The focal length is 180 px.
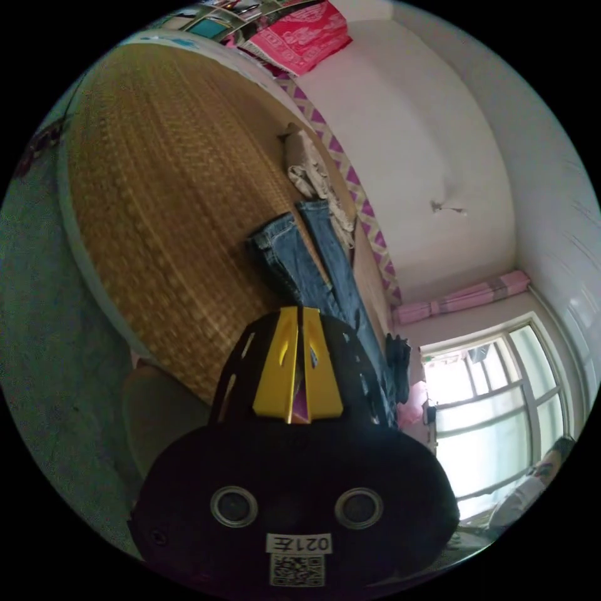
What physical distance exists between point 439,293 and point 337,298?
245.1cm

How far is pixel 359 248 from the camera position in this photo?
3.450 ft

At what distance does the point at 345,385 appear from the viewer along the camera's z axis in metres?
0.070

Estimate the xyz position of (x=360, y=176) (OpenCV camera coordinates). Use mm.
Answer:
(604, -1392, 1577)

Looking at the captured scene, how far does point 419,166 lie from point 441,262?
1209 mm

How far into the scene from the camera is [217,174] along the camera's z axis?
184 millimetres

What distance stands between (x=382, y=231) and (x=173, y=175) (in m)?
2.154

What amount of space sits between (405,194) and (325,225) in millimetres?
1813

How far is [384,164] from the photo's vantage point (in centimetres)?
143.3

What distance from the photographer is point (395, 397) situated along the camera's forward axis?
96.5 cm

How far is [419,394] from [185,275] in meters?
1.657

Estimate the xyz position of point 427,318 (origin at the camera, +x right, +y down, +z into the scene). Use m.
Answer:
(1.597, 0.183, 1.982)

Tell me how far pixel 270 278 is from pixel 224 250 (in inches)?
2.61

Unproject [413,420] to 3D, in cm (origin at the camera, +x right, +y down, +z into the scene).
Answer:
(95.9, 101.8, 118.5)

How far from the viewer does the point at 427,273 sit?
1.979m

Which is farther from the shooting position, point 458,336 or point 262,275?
point 458,336

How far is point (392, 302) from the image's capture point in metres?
2.309

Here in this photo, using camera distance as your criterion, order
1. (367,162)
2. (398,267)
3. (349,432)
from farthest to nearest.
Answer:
1. (398,267)
2. (367,162)
3. (349,432)

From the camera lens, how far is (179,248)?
13.6 centimetres

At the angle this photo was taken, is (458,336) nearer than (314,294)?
No

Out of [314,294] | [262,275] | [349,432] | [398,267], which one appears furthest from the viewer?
[398,267]

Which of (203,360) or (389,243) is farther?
(389,243)

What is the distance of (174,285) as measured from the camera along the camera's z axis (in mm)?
129
